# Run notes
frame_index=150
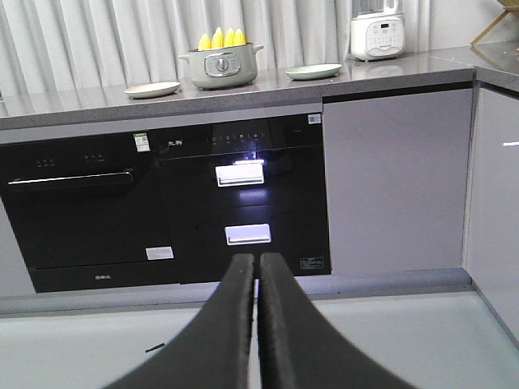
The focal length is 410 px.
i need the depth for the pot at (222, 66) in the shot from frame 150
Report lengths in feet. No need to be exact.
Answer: 4 feet
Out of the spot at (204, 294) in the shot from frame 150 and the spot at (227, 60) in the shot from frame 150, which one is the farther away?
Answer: The spot at (204, 294) in the shot from frame 150
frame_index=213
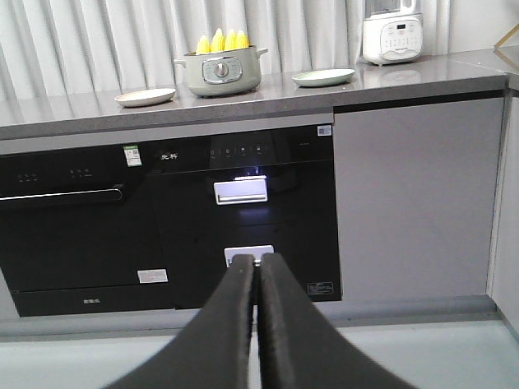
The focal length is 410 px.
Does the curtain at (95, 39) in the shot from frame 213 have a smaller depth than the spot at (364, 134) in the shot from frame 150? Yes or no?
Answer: No
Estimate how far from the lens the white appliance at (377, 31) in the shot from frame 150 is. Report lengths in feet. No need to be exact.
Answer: 5 feet
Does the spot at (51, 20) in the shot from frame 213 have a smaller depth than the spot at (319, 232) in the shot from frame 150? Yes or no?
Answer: No
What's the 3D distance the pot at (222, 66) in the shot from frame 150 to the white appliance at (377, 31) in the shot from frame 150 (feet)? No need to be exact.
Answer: 2 feet
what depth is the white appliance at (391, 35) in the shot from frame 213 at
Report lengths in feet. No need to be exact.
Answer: 5 feet
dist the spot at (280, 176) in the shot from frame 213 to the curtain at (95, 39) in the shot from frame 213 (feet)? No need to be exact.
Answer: 4 feet
